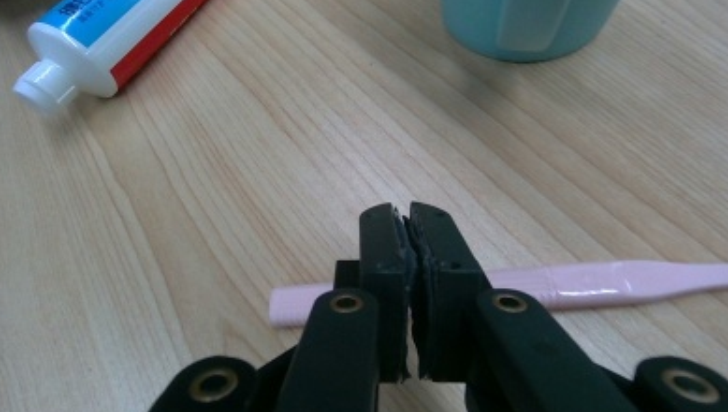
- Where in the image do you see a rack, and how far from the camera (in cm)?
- I don't see a rack.
- What's the depth to the surface at (216, 139) (cm)? A rough figure will do.
- 17 cm
- Find out if the pink toothbrush at (626, 278) is farther than 5.4 cm from the camera
- Yes
